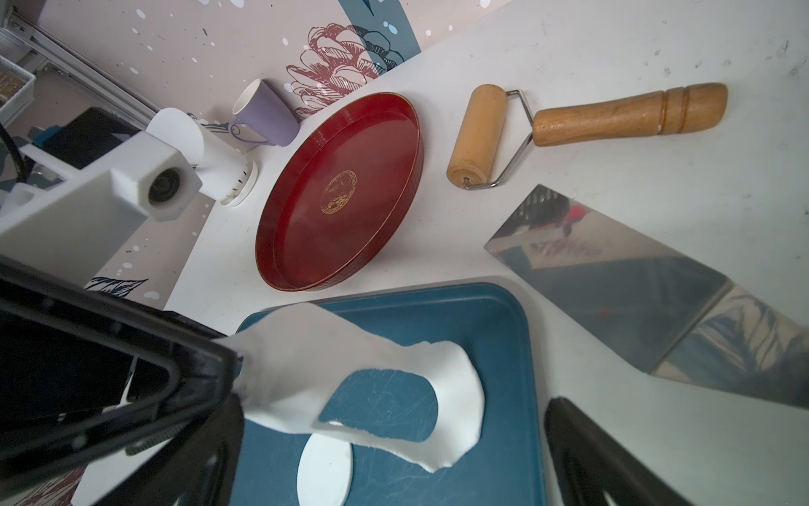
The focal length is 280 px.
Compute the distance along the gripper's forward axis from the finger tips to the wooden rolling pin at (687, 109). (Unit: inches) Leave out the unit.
5.8
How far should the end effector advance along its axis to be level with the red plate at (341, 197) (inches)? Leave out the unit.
13.1
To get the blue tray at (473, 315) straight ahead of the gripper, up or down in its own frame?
down
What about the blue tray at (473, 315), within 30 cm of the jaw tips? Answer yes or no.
Yes.
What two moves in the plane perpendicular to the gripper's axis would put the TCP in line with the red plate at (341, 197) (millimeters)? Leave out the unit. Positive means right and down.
-96, 32
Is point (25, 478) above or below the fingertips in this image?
Below.
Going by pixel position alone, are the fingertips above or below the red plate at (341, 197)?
Below.
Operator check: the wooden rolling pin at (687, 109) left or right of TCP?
right
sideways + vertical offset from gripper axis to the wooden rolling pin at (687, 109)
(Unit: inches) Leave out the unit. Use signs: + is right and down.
7.3, -3.2
